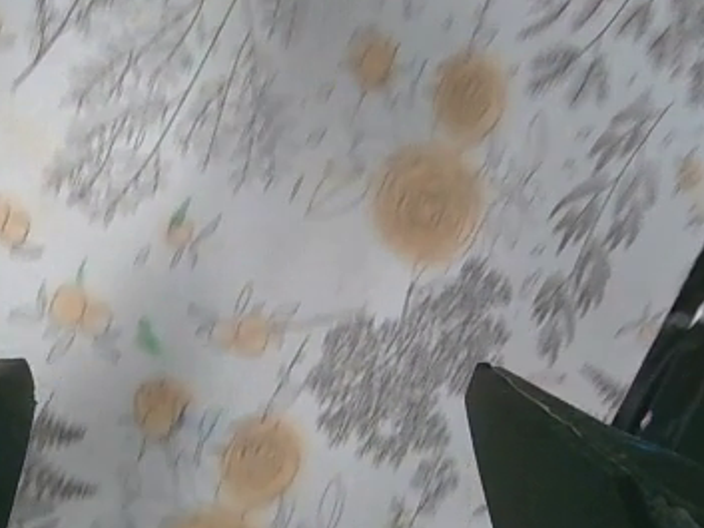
[request] what depth is point (x=154, y=409) at
[centimeters] No need to be exact. Digits only.
[reply] 25
[request] Tell me the distance from the viewpoint to point (x=176, y=222). [centimeters] No need to be exact. Digits only.
[reply] 25
[request] I need the actual distance from point (x=192, y=48) to point (x=284, y=305), not the on-screen one. [centimeters] No need to be exact. Digits only.
[reply] 9
[request] Camera-to-point (x=192, y=48) range in centimeters? No need to be exact. Digits only.
[reply] 25
[request] Point (x=493, y=80) from point (x=10, y=252), distance in centimeters? No need to be exact. Digits only.
[reply] 18
[request] How far is point (x=284, y=305) from me, looking through this camera in centimeters? No need to be exact. Digits only.
[reply] 26
[request] Give me the range from the camera to point (x=10, y=252). [centimeters] No need to be exact. Digits only.
[reply] 23
[request] How distant is point (x=176, y=222) from point (x=507, y=317) in centimeters? No need to be exact. Digits only.
[reply] 13
